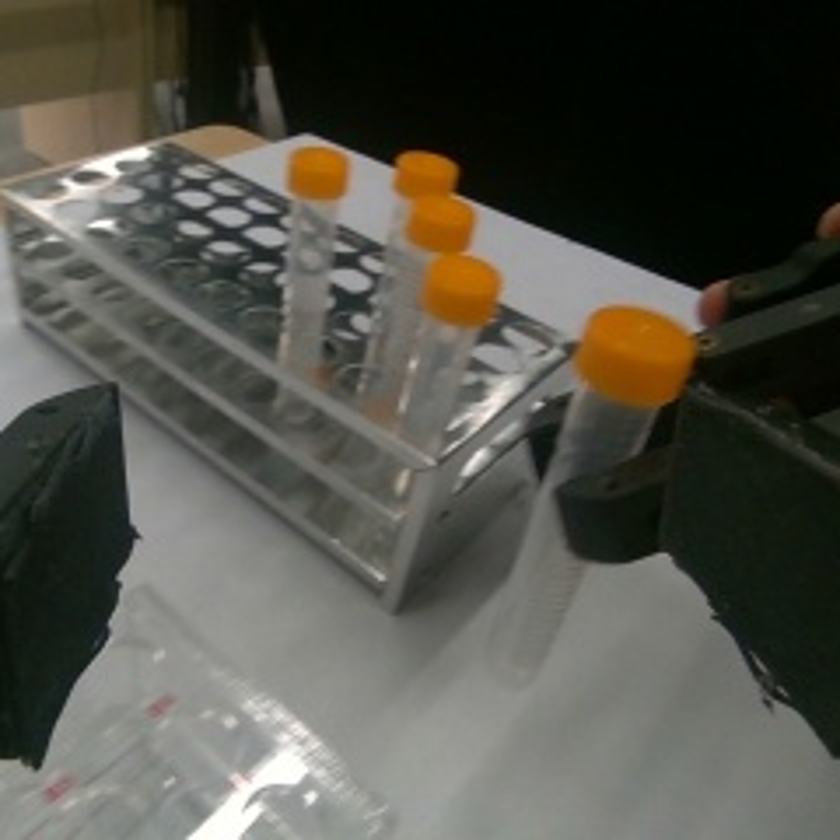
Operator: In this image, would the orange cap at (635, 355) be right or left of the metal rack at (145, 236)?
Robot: Right.
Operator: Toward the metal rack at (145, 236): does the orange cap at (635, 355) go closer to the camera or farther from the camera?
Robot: Farther.
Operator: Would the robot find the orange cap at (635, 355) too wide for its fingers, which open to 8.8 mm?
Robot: Yep.
